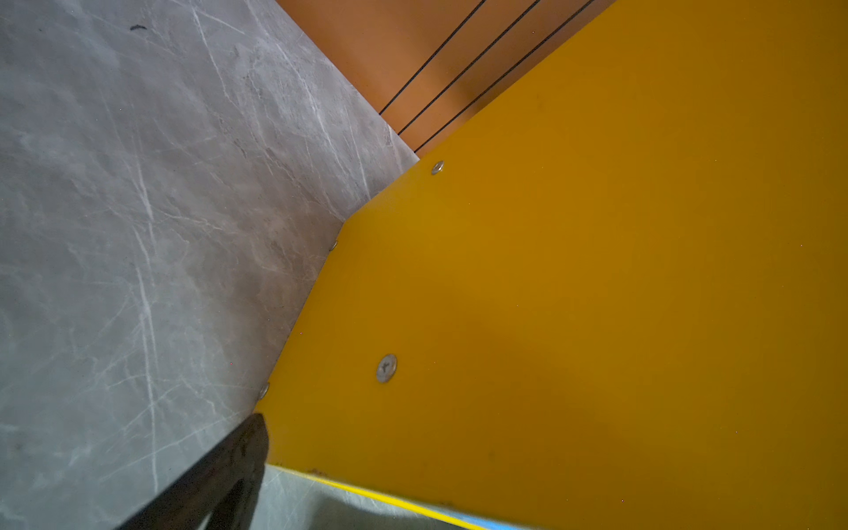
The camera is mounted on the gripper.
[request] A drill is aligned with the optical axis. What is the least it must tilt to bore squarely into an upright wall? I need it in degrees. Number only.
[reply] 39
